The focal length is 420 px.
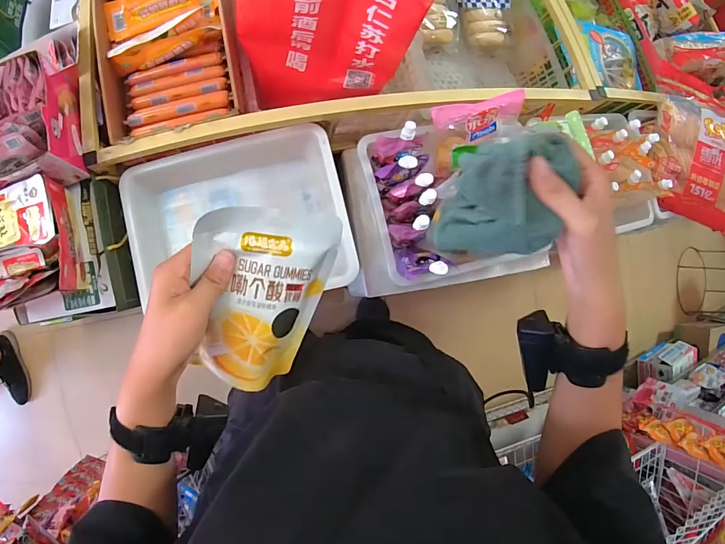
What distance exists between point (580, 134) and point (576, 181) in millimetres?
358

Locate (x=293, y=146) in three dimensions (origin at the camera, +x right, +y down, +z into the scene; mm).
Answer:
(-98, -188, 607)

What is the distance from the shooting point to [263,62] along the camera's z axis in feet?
1.854

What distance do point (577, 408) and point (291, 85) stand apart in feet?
1.870

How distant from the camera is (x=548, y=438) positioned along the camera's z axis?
1.178 feet

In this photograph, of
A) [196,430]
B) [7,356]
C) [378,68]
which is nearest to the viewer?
[196,430]

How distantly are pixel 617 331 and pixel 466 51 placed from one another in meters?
0.662

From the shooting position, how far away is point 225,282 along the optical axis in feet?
1.019

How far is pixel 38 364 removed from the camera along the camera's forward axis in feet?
3.585

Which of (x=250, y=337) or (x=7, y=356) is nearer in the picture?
(x=250, y=337)

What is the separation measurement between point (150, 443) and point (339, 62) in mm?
527

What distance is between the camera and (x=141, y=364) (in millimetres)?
279

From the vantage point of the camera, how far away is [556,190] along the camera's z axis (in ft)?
0.886

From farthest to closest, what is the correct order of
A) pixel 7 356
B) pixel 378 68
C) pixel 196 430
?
pixel 7 356, pixel 378 68, pixel 196 430

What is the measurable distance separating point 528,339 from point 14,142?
1.945 ft

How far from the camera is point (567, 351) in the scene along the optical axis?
1.088 ft

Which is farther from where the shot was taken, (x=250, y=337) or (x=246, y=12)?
(x=246, y=12)

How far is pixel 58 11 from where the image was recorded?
1.864ft

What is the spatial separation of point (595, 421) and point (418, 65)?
570mm

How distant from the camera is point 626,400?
1.005 m

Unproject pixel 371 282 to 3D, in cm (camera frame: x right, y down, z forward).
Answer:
(1.6, 1.8, 71.2)

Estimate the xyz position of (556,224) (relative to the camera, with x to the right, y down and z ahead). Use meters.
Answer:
(0.142, -0.034, 0.280)
